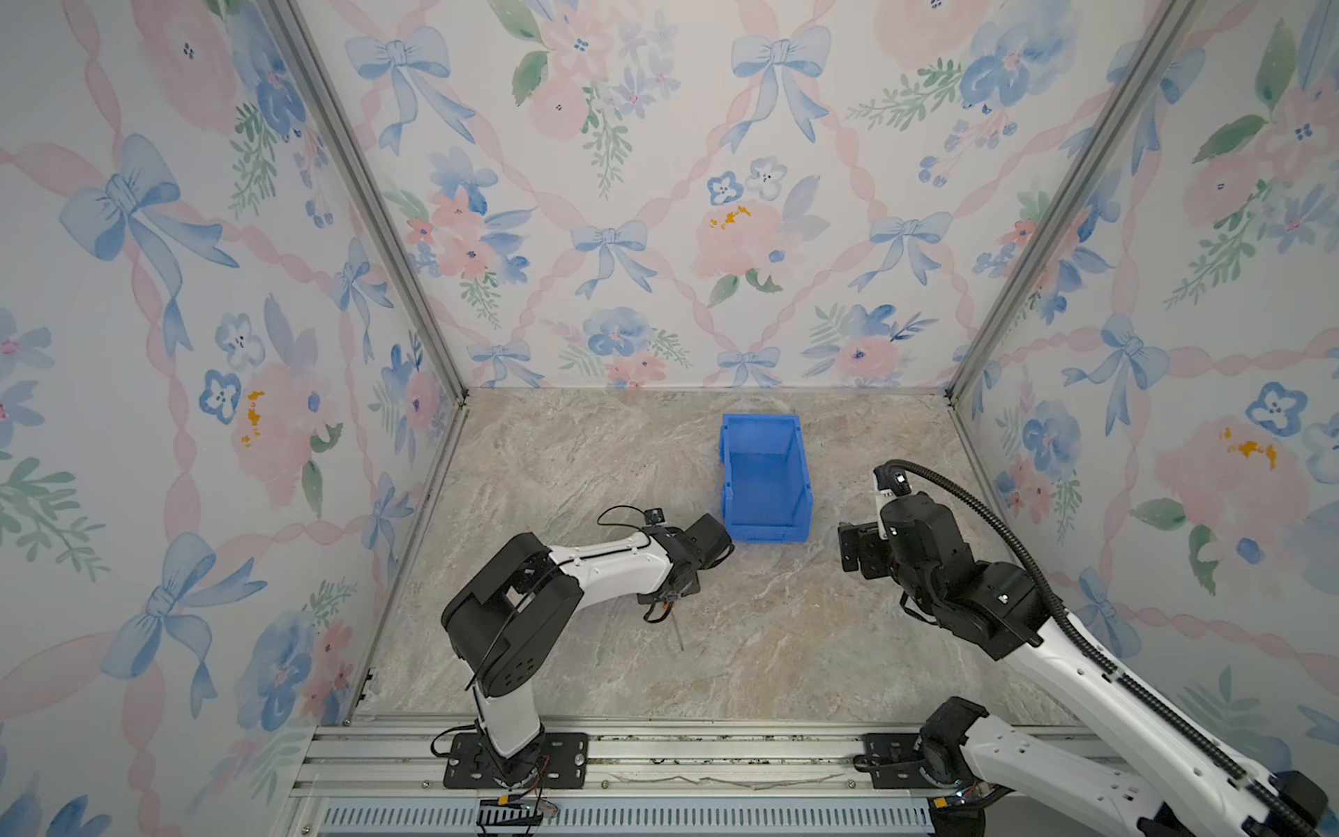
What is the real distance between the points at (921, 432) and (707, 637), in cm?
66.0
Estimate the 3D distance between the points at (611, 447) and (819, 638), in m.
0.56
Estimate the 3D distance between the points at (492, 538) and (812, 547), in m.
0.61
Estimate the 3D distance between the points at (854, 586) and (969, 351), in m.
0.62
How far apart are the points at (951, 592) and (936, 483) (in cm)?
12.4
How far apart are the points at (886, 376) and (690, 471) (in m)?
0.54
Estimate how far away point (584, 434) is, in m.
1.15
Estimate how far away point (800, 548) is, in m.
0.97
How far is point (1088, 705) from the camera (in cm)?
45.2
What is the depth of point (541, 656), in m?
0.49
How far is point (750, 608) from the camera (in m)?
0.90
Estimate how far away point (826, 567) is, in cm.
95.3
